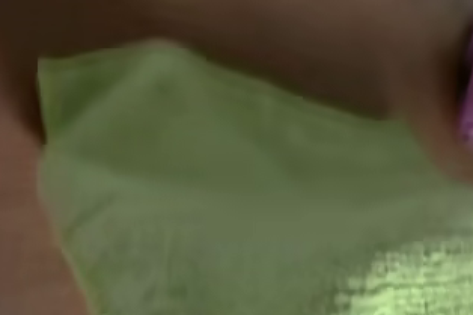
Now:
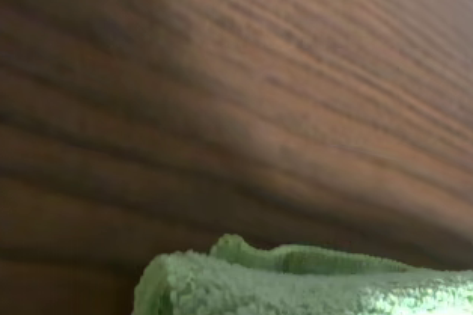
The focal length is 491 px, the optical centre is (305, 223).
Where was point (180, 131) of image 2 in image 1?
[31, 285]
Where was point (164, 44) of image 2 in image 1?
[11, 245]
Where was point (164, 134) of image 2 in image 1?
[23, 290]
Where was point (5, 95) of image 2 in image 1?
out of view
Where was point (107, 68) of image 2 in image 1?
out of view
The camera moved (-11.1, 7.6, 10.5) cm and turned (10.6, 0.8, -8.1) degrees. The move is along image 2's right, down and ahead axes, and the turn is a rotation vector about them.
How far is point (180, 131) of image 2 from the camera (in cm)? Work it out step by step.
Same point in image 1: (31, 285)
Lens distortion: small
Corrected for the turn = (31, 285) rotated by (-10.6, -0.8, 8.1) degrees = (-1, 339)
Parallax in y = 339 - 131 = 208 px
Pixels from centre = 339 - 223 = 116 px
Depth = (focal length * move down - pixels from centre * move ahead) / parallax = (491 * 7.6 - 116 * 10.5) / 208 = (3731.6 - 1218) / 208 = 2513.6 / 208 = 12.1 cm
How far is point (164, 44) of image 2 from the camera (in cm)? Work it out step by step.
Same point in image 1: (11, 245)
Lens distortion: small
Corrected for the turn = (11, 245) rotated by (-10.6, -0.8, 8.1) degrees = (-10, 294)
Parallax in y = 294 - 44 = 250 px
Pixels from centre = 294 - 223 = 71 px
Depth = (focal length * move down - pixels from centre * move ahead) / parallax = (491 * 7.6 - 71 * 10.5) / 250 = (3731.6 - 745.5) / 250 = 2986.1 / 250 = 11.9 cm
